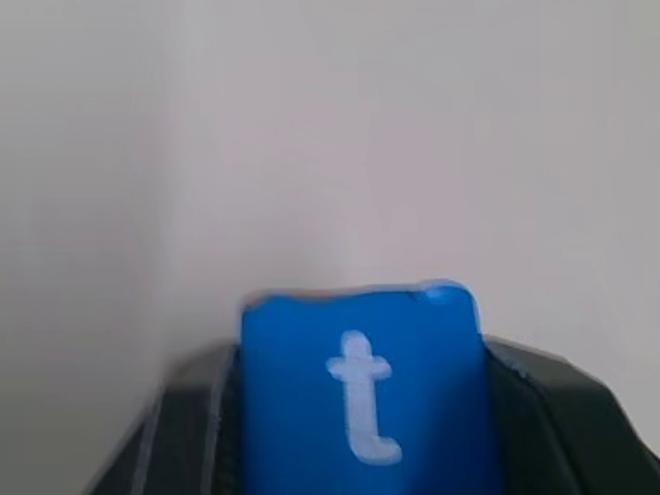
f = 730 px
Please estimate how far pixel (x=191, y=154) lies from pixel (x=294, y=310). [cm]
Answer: ~7.5 centimeters
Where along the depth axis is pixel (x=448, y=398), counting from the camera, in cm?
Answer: ~8.9 centimeters
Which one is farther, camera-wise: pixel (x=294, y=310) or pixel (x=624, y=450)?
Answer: pixel (x=294, y=310)
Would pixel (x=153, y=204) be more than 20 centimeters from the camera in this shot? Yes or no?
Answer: no
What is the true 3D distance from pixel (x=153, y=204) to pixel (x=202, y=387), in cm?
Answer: ~8.2 centimeters
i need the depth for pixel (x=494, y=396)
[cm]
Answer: ~8.6 centimeters
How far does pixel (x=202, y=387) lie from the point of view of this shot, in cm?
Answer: ~7.7 centimeters
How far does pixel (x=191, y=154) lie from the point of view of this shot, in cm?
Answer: ~15.8 centimeters
